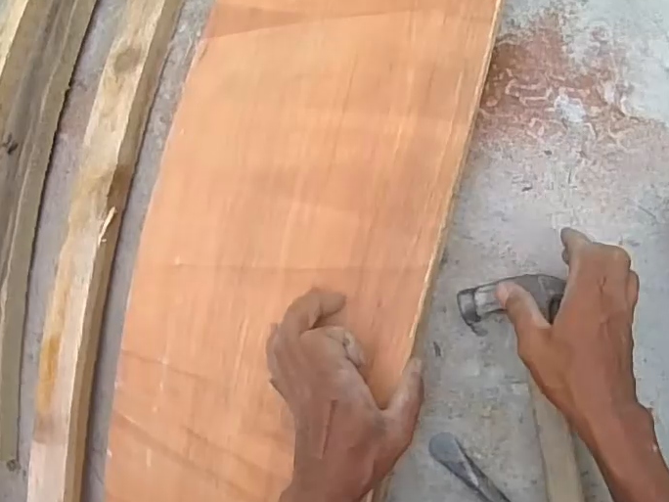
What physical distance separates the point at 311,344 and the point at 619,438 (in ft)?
0.745

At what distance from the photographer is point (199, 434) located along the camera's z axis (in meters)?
0.532

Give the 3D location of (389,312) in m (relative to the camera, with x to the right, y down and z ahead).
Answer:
(0.044, 0.049, 0.478)

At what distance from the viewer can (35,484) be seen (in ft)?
1.852

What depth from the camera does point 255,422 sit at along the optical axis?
0.511 m

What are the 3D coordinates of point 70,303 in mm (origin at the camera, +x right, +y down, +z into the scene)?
(-277, 43, 589)

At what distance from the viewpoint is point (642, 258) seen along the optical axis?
504 mm

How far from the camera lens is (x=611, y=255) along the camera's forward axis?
17.15 inches

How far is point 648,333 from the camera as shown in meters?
0.492

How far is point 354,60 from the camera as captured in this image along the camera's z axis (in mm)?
528

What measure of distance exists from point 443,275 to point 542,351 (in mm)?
154

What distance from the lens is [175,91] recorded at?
0.644 m

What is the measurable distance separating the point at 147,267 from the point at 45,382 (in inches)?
6.67

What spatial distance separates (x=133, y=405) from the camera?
1.889 ft

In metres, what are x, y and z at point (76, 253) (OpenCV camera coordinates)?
(-0.272, -0.008, 0.597)
